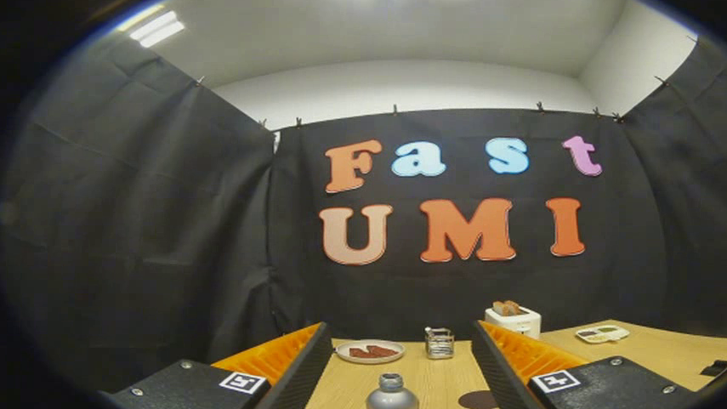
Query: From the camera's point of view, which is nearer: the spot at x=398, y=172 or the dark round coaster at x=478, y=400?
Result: the dark round coaster at x=478, y=400
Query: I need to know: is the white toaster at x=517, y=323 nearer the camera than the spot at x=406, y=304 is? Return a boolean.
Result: true
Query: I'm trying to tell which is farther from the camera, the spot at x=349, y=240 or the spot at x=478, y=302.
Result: the spot at x=349, y=240
